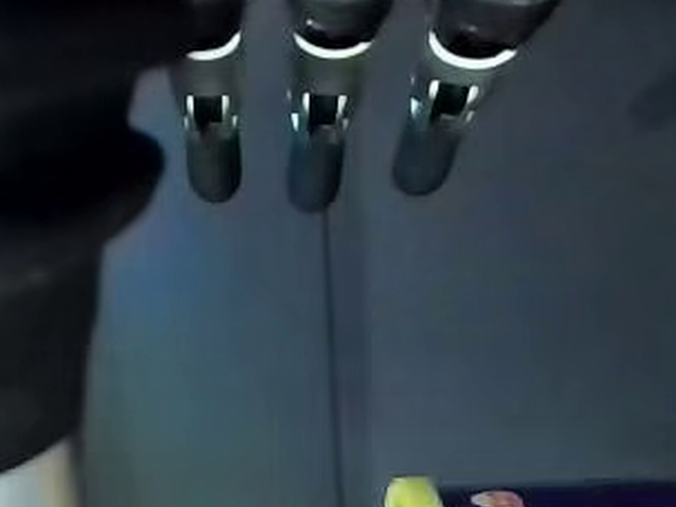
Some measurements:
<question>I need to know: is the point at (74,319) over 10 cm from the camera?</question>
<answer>no</answer>
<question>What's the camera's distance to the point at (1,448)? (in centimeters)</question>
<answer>5.7 cm</answer>
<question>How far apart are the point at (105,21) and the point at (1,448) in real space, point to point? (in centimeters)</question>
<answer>3.9 cm</answer>
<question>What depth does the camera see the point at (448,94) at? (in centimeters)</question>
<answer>15.1 cm</answer>
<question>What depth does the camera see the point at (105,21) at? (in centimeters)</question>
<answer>5.1 cm</answer>
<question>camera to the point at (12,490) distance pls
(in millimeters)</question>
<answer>59 mm</answer>
